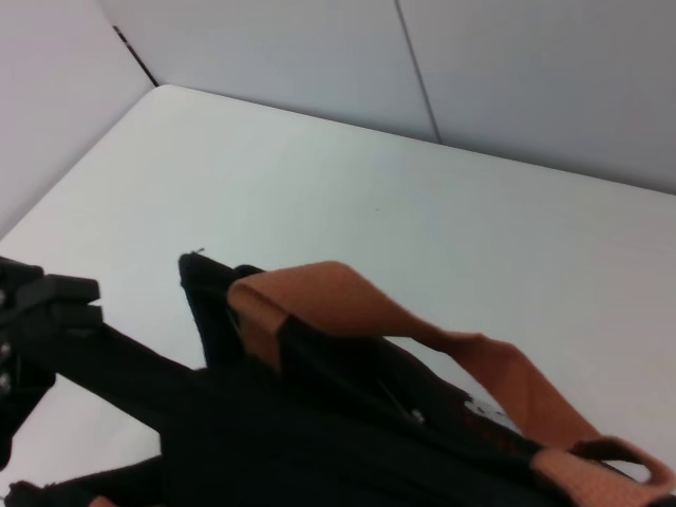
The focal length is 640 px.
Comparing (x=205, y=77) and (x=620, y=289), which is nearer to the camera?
(x=620, y=289)

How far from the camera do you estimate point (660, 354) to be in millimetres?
383

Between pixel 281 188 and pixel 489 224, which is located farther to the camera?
pixel 281 188

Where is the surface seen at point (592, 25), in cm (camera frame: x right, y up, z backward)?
(14.3, 13.3, -37.3)

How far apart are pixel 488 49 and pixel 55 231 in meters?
0.483

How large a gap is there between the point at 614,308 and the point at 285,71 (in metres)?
0.360

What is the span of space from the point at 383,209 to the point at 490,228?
0.308ft

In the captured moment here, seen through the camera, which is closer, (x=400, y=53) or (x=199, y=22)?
(x=400, y=53)

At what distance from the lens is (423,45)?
1.527ft

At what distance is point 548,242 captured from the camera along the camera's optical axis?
0.457 metres

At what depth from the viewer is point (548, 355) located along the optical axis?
1.335 ft

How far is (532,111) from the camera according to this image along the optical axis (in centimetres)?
46.0

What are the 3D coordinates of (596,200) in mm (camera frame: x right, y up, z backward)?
(181, 40, -464)

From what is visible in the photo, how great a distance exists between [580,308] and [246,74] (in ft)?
1.317

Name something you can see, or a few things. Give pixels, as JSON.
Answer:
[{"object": "tiny pale glint", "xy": [417, 415]}, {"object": "orange handle", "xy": [338, 302]}]

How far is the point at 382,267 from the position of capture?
0.495m

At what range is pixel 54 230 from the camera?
26.76 inches

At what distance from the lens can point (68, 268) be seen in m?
0.632
